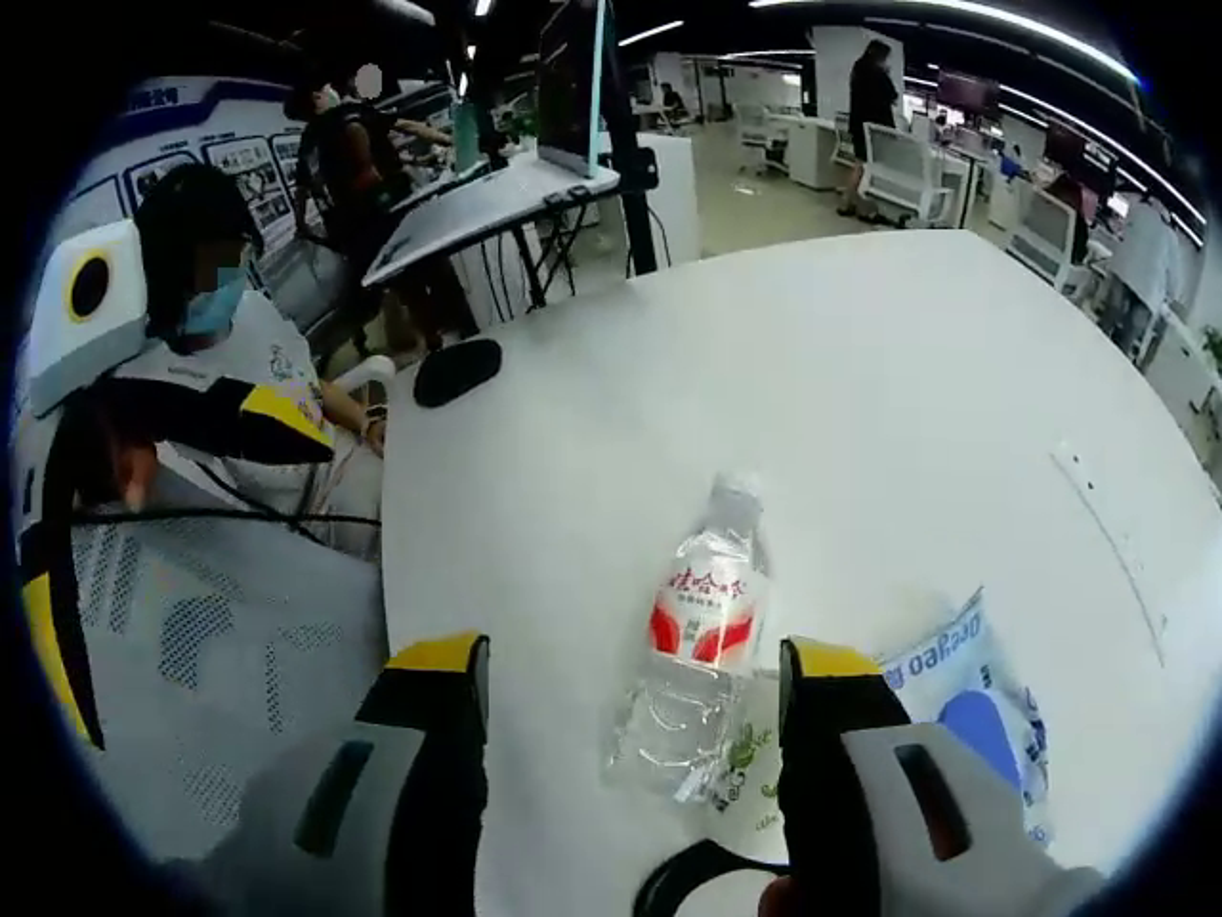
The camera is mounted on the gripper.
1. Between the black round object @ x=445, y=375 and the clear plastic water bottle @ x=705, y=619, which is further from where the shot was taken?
black round object
